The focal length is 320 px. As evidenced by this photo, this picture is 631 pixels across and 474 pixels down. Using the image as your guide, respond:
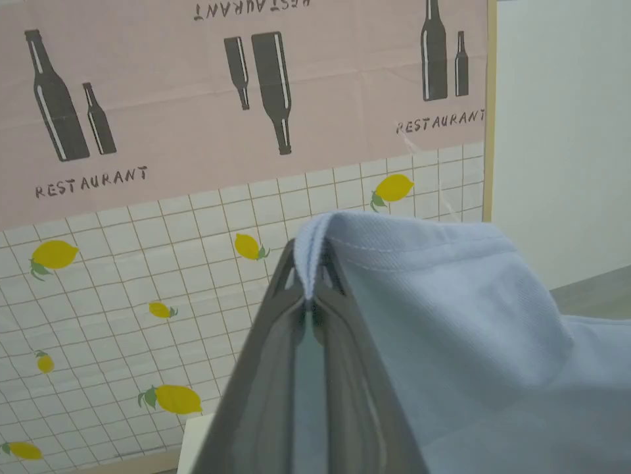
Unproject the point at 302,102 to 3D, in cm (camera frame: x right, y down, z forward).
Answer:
(-2.1, -20.8, 48.6)

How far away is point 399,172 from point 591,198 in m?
0.70

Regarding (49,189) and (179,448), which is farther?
(179,448)

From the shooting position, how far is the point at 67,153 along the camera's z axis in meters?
0.43

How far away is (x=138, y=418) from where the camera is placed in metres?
0.61

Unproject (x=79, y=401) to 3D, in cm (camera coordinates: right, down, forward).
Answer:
(-44.5, 31.1, 57.0)

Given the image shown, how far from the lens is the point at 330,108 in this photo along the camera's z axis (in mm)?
499

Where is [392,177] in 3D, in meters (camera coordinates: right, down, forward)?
(0.132, -0.104, 0.562)

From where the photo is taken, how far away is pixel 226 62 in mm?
443

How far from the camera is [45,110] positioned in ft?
1.33

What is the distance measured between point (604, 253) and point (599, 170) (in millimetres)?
282

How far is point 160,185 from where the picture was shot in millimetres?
477

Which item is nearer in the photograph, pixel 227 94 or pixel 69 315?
pixel 227 94

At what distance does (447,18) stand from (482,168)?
0.26 m

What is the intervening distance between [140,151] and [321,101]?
0.28 m

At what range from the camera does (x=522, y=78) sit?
28.67 inches

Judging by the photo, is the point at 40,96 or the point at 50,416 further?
the point at 50,416

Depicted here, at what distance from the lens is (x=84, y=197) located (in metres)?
0.46

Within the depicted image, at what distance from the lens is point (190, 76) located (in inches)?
17.25

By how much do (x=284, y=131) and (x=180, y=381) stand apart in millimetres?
504

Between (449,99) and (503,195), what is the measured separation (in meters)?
0.40

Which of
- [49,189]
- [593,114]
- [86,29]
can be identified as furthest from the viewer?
[593,114]

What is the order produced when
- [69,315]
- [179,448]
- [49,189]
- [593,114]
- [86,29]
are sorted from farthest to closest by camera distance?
[593,114], [179,448], [69,315], [49,189], [86,29]
